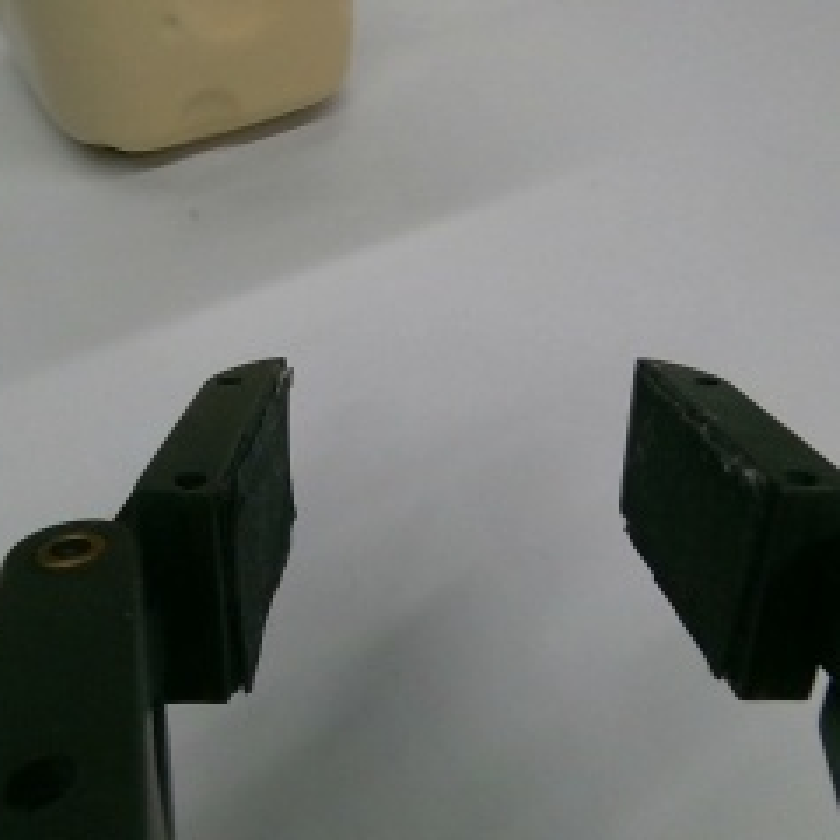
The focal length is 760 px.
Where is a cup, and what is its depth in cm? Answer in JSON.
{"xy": [176, 64], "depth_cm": 17.7}
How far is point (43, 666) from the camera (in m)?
0.058
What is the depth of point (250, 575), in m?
0.083
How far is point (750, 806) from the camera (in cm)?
12.1
